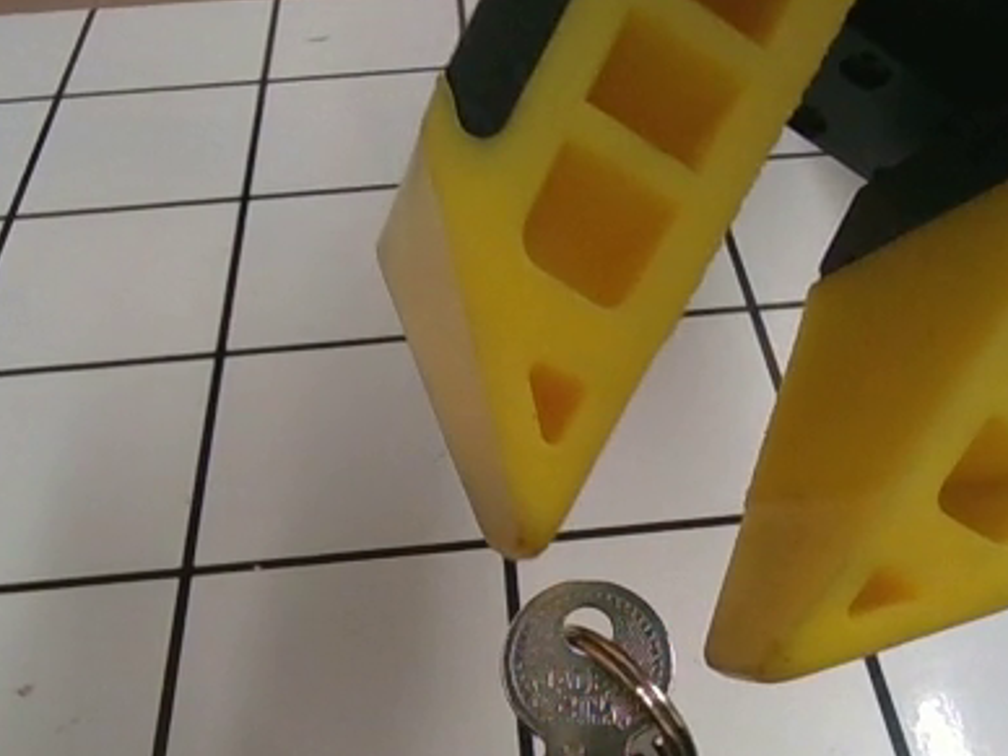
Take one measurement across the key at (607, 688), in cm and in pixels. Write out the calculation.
True span ≈ 1.6 cm
Endpoints: (514, 711), (671, 673)
Span in the image = √((671 − 514)² + (711 − 673)²) = 162 px
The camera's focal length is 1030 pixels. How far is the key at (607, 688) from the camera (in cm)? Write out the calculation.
Distance from the camera = focal length × true span ÷ span in the image = 1030 × 1.6 ÷ 162 = 10.2 cm
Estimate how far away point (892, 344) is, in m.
0.108
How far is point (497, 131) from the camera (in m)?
0.080
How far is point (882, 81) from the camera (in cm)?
12.8
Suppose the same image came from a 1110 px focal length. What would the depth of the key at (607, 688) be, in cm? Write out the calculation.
Distance from the camera = focal length × true span ÷ span in the image = 1110 × 1.6 ÷ 162 = 11.0 cm
